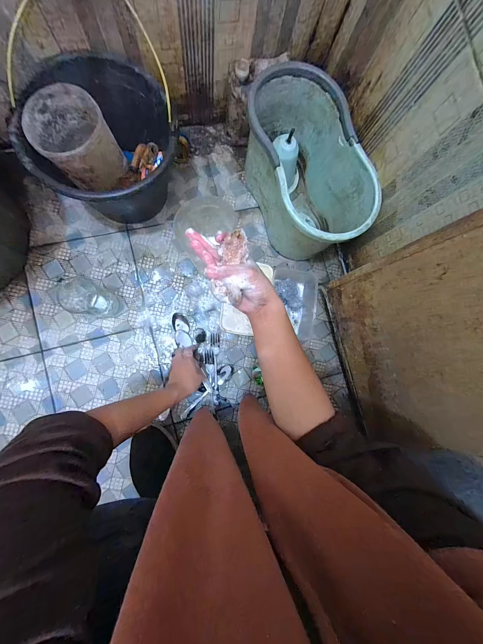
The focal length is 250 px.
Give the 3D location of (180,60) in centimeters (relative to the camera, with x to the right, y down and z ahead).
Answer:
(-12.4, -53.2, 50.4)

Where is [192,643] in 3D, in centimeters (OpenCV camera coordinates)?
(-2.8, 18.1, 14.0)

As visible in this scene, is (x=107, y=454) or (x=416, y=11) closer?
(x=107, y=454)

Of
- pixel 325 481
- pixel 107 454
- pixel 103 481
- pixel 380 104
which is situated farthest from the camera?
pixel 103 481

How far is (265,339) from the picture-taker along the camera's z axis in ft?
1.14

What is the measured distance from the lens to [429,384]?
391mm

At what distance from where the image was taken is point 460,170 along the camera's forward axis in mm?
368

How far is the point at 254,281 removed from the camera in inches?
12.86

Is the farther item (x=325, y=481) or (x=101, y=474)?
(x=101, y=474)

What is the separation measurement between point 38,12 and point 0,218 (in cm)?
33.9

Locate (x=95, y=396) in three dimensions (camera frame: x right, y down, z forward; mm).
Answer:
(-343, 176, 583)

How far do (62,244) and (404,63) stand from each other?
76.8 centimetres

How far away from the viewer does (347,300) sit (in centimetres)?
54.9

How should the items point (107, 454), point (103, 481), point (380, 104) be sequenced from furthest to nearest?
point (103, 481) → point (380, 104) → point (107, 454)

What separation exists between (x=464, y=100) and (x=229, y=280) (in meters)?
0.41

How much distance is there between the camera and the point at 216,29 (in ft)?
1.54

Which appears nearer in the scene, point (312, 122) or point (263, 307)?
point (263, 307)

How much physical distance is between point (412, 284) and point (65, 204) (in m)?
0.77

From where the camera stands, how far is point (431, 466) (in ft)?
0.90

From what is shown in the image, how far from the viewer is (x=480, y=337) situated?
303mm

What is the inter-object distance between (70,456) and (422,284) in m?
0.49

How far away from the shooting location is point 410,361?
417 mm

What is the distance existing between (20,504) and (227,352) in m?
0.45
